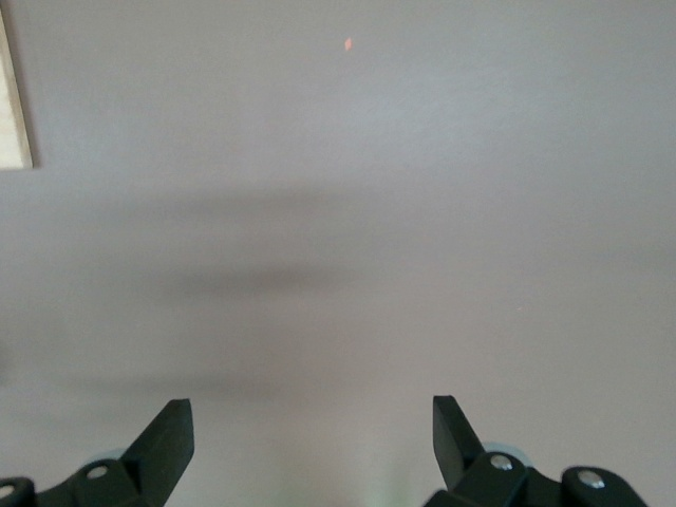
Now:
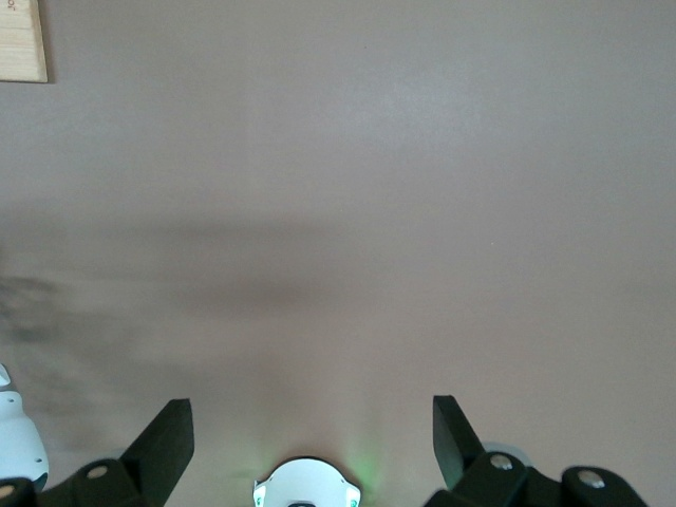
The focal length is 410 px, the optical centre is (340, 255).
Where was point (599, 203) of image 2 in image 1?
[636, 260]
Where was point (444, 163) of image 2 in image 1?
[461, 228]
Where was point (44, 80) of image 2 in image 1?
[29, 167]
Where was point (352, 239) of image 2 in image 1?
[365, 312]
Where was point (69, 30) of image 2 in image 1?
[51, 112]
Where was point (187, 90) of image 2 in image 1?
[179, 167]
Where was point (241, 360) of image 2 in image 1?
[254, 440]
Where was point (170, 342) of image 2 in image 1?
hidden
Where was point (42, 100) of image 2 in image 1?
[28, 187]
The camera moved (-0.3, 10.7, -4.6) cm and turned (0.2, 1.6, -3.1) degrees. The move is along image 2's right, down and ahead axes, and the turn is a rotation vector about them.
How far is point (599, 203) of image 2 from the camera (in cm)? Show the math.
Match in image 1: (636, 260)
Lens distortion: small
Corrected for the turn = (636, 260) rotated by (-0.2, -1.6, 3.1) degrees = (618, 277)
Parallax in y = 277 - 203 = 74 px
Pixels from centre = 277 - 255 = 22 px
Depth = (focal length * move down - pixels from centre * move ahead) / parallax = (410 * 10.7 - 22 * (-4.6)) / 74 = (4387 - (-101.2)) / 74 = 4488.2 / 74 = 60.7 cm
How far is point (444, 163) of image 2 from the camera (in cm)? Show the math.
Match in image 1: (461, 228)
Lens distortion: small
Corrected for the turn = (461, 228) rotated by (-0.2, -1.6, 3.1) degrees = (450, 236)
Parallax in y = 236 - 163 = 73 px
Pixels from centre = 236 - 255 = -19 px
Depth = (focal length * move down - pixels from centre * move ahead) / parallax = (410 * 10.7 - (-19) * (-4.6)) / 73 = (4387 - 87.4) / 73 = 4299.6 / 73 = 58.9 cm
